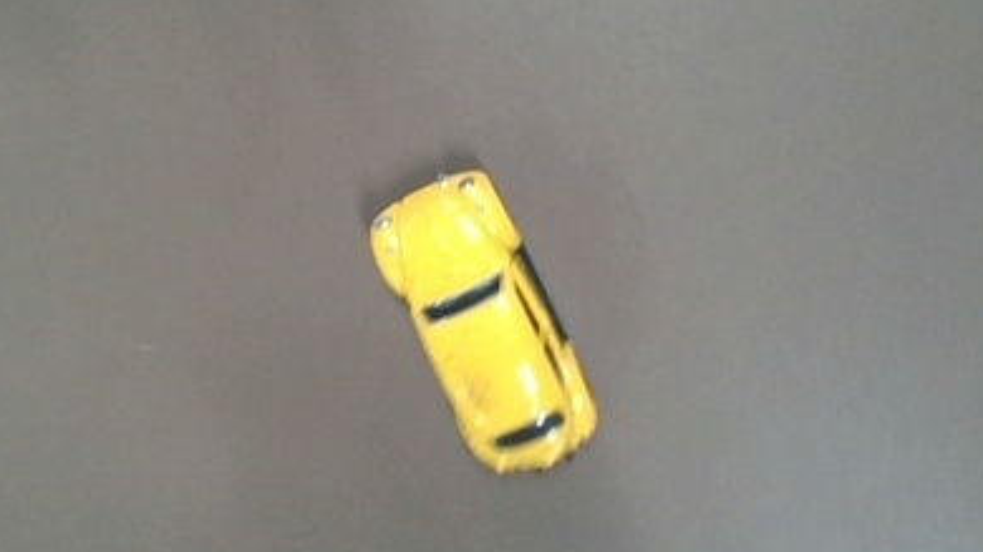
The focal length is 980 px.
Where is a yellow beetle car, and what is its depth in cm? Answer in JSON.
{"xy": [447, 243], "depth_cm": 31.5}
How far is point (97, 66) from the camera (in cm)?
35.3
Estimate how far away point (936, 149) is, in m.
0.319
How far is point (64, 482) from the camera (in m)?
0.377
